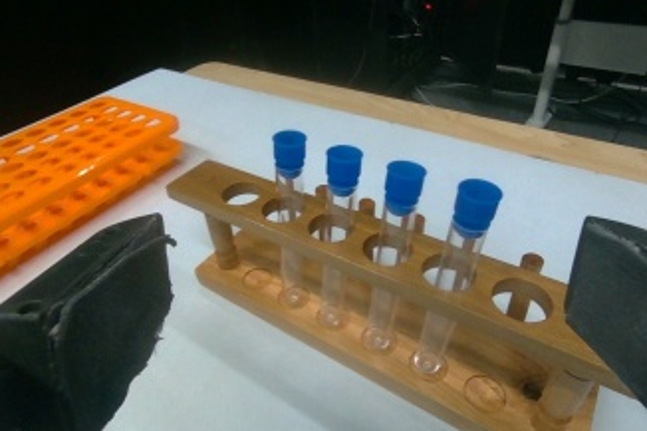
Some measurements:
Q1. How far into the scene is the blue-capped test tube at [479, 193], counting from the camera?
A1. It's roughly 6.3 inches from the lens.

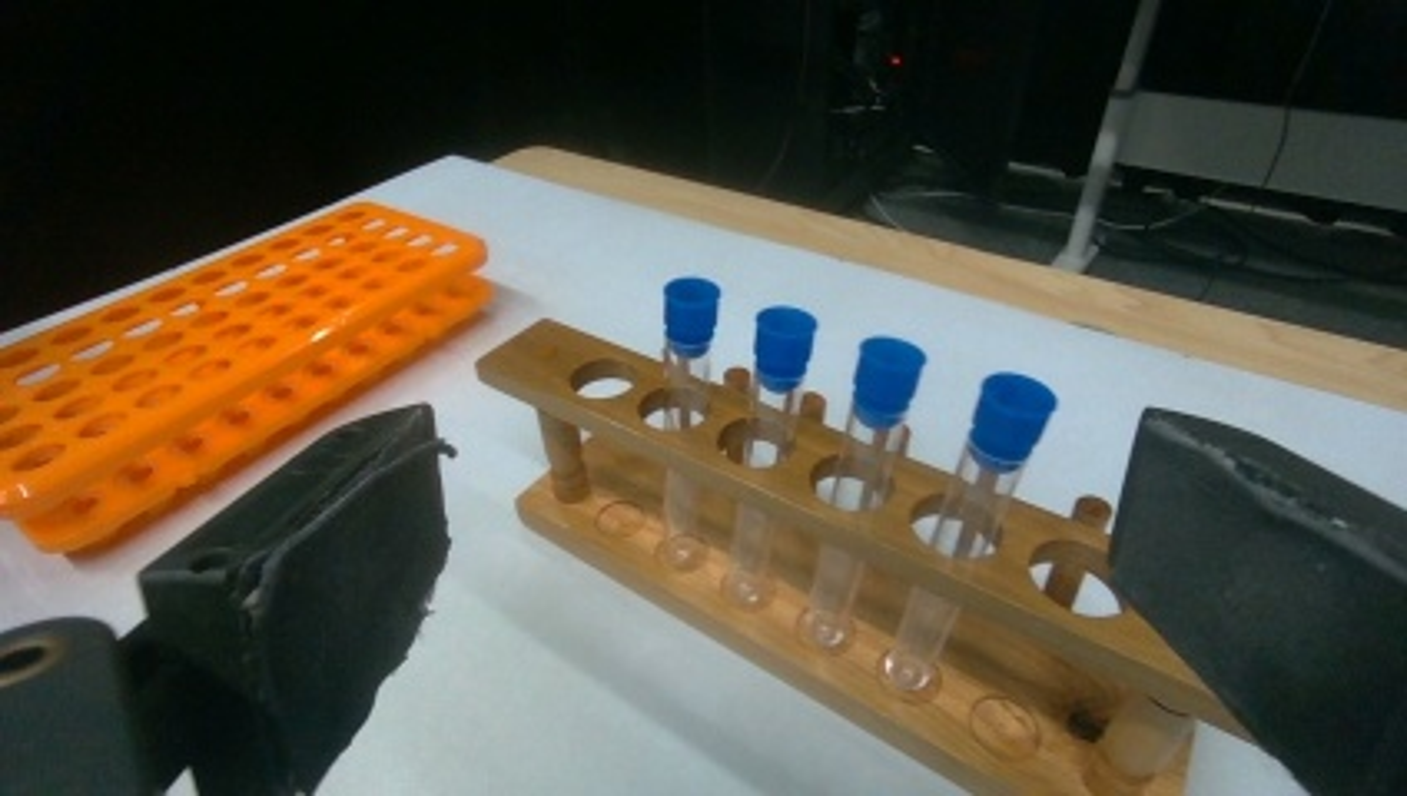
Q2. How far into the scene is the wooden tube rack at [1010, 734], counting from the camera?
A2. It's roughly 8.3 inches from the lens.

